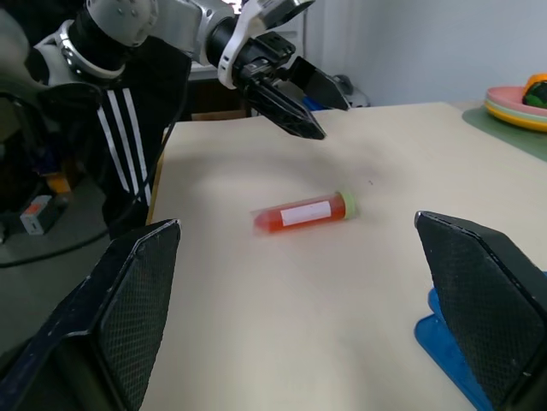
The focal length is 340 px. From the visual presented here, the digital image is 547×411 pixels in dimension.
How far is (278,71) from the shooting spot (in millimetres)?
344

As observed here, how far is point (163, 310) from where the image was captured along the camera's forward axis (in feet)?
0.271

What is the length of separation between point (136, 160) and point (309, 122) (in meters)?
0.600

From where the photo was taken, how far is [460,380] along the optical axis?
0.221 m

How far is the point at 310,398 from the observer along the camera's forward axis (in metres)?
0.219

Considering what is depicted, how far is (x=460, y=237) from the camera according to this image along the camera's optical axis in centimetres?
7.9

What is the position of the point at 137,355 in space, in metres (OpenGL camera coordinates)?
(-0.026, -0.030, -0.066)

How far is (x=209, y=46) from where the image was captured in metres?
0.347

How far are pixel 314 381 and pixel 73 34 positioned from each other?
1.208ft

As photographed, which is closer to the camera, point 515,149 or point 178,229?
point 178,229

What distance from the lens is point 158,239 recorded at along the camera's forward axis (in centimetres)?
8.2

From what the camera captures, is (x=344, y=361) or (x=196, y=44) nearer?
(x=344, y=361)

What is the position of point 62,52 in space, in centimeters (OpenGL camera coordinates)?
(-20.2, 14.8, -32.5)

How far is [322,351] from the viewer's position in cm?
24.7

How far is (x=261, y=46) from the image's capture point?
32.4cm

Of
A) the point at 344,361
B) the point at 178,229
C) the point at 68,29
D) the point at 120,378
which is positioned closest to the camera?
the point at 120,378

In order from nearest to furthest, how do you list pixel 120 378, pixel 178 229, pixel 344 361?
1. pixel 120 378
2. pixel 178 229
3. pixel 344 361

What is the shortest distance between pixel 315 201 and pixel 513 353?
1.127ft

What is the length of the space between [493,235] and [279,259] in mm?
265

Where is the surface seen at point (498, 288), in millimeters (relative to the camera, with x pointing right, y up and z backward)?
(45, -17, -65)

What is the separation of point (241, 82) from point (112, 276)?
29.5cm

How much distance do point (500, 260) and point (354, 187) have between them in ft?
1.204

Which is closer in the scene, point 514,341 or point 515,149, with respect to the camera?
point 514,341
